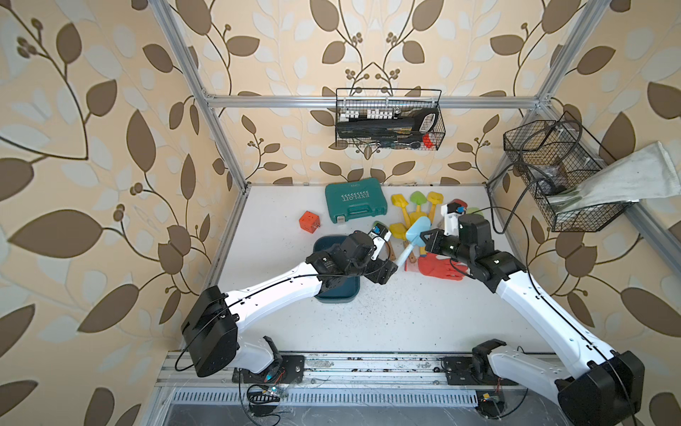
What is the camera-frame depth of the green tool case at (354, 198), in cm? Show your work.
Actual size ≈ 25.0 cm
Edge pixels: (326, 203), (383, 194)
Apparent size = √((383 - 326)² + (203 - 194)²) = 58 px
Focal length ≈ 260 px
Distance = focal length · actual size / apparent size = 260 · 25.0 / 58 = 112.1 cm
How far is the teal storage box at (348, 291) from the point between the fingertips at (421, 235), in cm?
29.2
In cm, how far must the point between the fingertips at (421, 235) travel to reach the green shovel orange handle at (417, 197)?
40.7
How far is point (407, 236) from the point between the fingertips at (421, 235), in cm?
4.3
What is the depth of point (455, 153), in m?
1.124
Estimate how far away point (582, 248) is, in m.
0.786
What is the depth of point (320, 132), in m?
1.029
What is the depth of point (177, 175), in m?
0.836
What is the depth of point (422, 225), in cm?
78.8
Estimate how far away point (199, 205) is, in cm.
95.1
